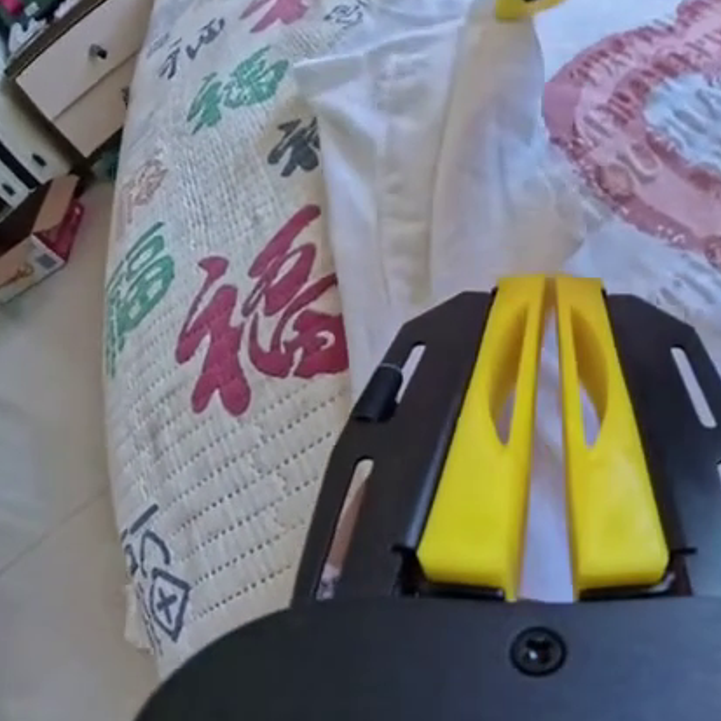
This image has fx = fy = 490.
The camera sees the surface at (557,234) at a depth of 0.20 m.
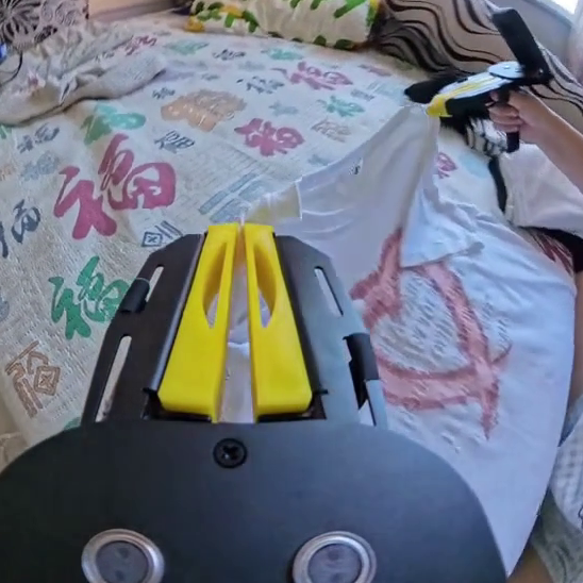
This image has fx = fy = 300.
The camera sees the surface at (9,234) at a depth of 0.33 m.
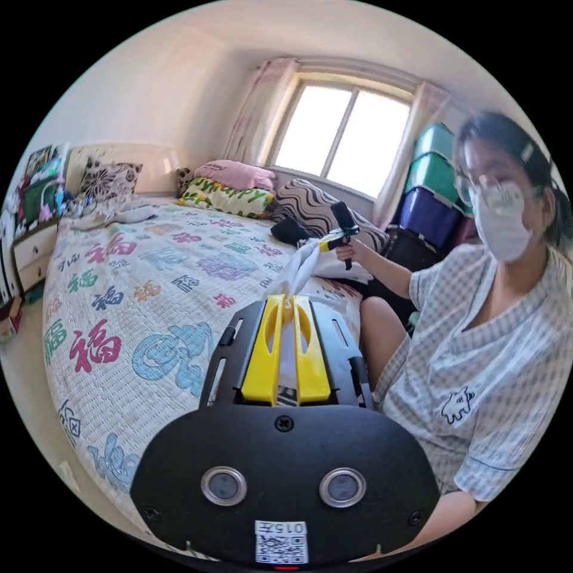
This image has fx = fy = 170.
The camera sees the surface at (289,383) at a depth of 0.24 m.
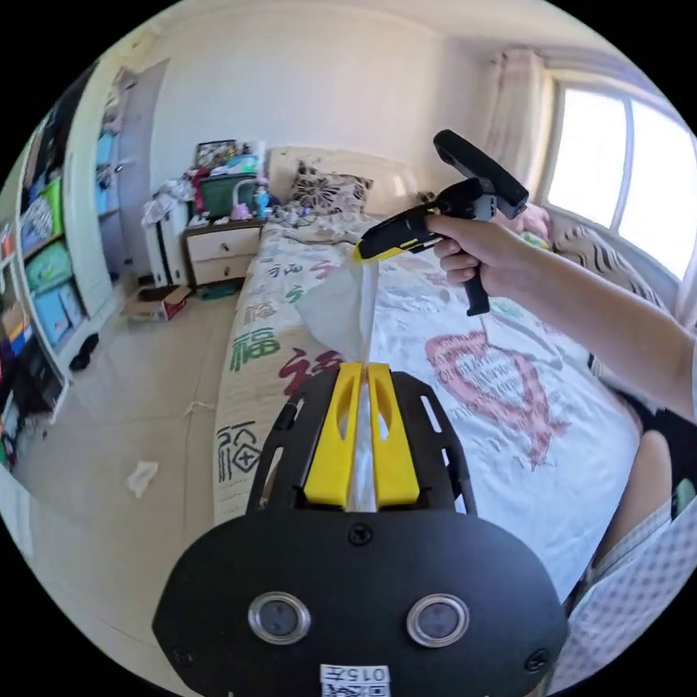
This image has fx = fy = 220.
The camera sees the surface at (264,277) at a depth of 0.63 m.
